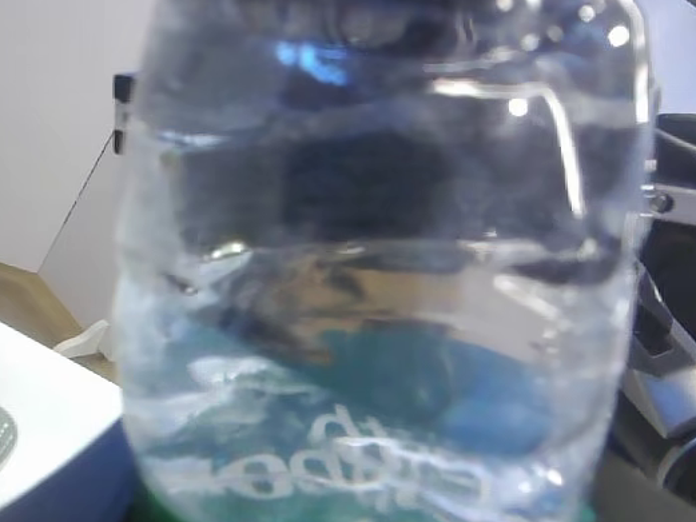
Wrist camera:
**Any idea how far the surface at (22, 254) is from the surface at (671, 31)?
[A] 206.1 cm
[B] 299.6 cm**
[A] 206.1 cm

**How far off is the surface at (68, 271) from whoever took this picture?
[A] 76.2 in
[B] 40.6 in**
[A] 76.2 in

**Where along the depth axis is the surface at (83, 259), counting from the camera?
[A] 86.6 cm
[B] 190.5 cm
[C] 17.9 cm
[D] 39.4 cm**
[B] 190.5 cm

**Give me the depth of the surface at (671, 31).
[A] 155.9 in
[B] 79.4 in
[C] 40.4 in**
[B] 79.4 in

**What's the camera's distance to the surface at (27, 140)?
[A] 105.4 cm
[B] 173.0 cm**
[B] 173.0 cm

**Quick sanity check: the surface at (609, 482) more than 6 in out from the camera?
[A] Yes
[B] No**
[B] No

